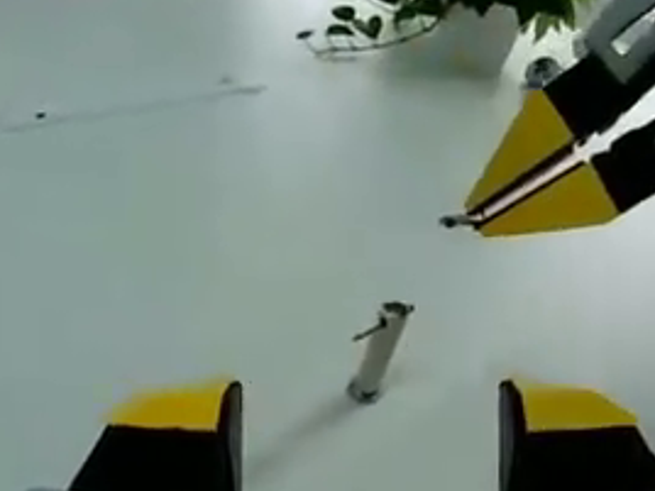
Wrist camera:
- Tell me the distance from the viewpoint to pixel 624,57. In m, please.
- 0.138 metres
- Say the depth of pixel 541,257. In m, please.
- 0.404 metres
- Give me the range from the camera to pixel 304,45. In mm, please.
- 740 millimetres
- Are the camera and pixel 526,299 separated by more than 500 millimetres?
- No
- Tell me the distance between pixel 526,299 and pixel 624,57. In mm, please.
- 245 millimetres
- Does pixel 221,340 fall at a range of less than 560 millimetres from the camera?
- Yes
